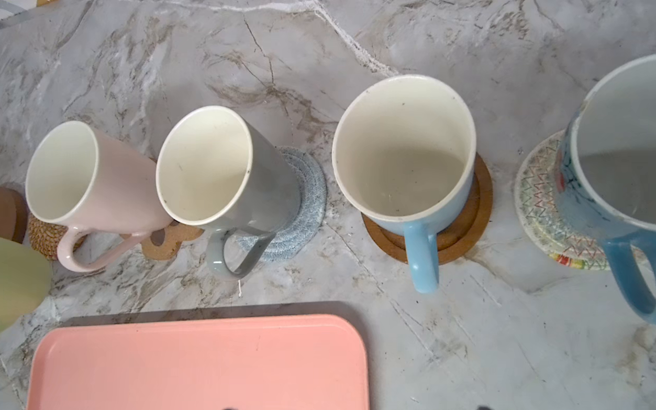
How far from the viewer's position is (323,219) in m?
0.33

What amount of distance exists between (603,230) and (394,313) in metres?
0.16

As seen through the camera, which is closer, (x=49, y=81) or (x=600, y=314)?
(x=600, y=314)

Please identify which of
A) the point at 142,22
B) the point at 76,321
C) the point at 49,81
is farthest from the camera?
the point at 49,81

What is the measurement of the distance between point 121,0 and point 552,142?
56.6cm

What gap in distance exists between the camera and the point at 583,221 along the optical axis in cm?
19.3

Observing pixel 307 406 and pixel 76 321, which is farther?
pixel 76 321

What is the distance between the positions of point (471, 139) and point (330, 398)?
8.73 inches

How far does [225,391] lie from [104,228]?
173 millimetres

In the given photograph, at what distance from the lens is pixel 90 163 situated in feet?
1.11

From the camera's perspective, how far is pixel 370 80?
1.139ft

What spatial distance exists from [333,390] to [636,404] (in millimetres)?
214

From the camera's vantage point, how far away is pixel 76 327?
395 millimetres

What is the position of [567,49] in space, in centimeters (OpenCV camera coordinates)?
(19.9, -12.0, 28.5)

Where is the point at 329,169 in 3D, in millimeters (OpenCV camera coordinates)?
(3, -31, 340)

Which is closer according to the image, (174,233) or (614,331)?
(614,331)

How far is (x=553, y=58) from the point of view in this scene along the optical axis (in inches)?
11.30

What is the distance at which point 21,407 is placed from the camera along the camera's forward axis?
0.41m

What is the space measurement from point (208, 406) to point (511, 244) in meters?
0.30

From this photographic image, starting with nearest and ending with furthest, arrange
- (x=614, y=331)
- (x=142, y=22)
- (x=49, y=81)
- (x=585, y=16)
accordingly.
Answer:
1. (x=614, y=331)
2. (x=585, y=16)
3. (x=142, y=22)
4. (x=49, y=81)

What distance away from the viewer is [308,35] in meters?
0.39

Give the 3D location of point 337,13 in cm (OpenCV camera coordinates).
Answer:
(1.2, -18.6, 38.2)

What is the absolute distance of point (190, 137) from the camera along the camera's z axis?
27.9 cm
